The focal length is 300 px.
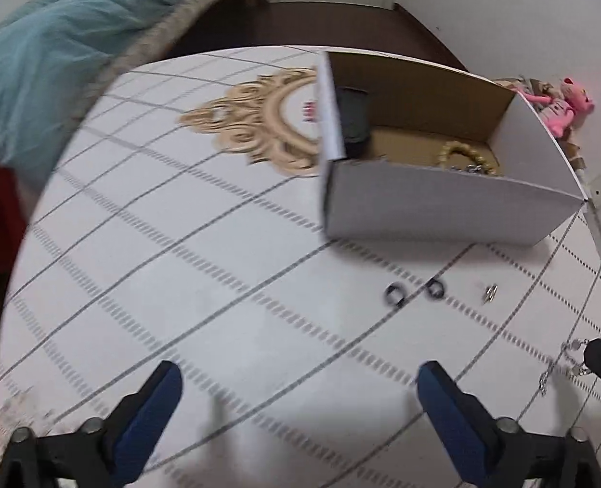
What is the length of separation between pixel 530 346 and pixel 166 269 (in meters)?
0.253

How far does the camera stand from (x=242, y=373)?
0.145m

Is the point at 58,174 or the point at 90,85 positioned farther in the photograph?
the point at 90,85

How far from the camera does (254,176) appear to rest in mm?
210

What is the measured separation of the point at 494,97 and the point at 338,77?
0.453 feet

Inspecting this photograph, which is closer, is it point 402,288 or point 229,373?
point 229,373

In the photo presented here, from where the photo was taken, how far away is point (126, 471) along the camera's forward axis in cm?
5.3

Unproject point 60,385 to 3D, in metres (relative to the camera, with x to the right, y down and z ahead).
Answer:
(-0.162, 0.088, 0.132)

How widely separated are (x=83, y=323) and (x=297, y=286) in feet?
0.485

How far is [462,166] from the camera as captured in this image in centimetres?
22.1

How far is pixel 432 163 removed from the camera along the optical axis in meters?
0.221

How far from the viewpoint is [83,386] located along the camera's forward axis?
5.27 inches

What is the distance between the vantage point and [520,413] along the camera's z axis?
0.129 meters

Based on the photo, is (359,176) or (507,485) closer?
(507,485)

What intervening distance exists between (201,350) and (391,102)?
22.8cm

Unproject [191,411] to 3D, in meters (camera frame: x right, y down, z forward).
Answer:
(-0.060, 0.089, 0.134)

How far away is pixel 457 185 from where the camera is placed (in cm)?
13.1

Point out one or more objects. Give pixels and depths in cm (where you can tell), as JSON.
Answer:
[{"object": "white cardboard box", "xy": [440, 206], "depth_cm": 14.9}, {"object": "chain", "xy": [543, 382]}, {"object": "gold bracelet", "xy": [466, 151]}]
